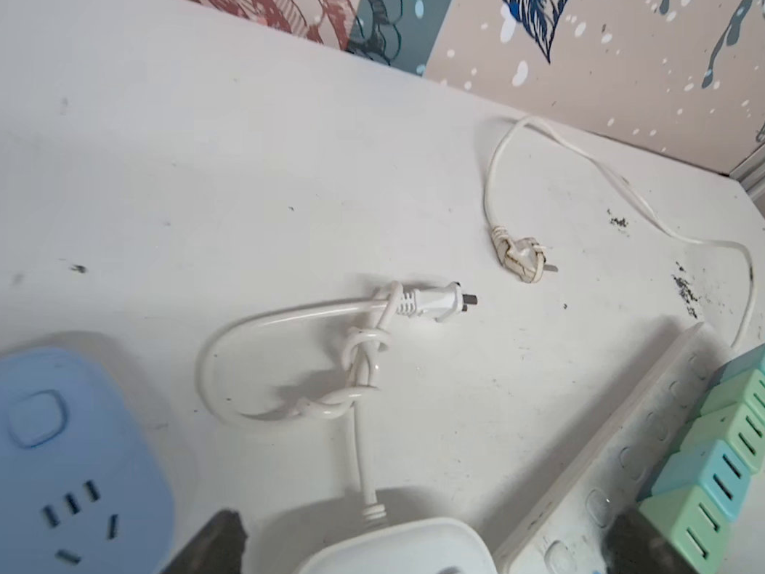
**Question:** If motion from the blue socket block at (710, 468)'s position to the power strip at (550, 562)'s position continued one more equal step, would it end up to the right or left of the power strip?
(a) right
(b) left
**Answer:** b

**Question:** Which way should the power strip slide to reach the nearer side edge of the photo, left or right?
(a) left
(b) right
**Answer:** b

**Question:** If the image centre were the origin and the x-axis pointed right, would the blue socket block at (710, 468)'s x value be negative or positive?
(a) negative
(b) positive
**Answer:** b

